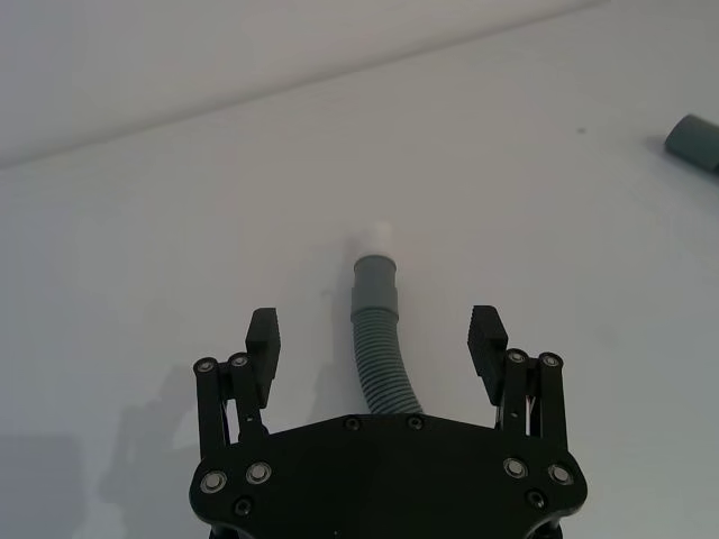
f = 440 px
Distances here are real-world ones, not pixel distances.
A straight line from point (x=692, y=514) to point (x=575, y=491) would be 0.144 m long.
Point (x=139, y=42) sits 0.320 m from the camera.
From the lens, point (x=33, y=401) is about 0.226 m away.
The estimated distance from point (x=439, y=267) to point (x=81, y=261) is 0.221 m.
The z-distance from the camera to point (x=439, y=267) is 0.261 m.
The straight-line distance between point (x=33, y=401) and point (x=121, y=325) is 0.055 m.
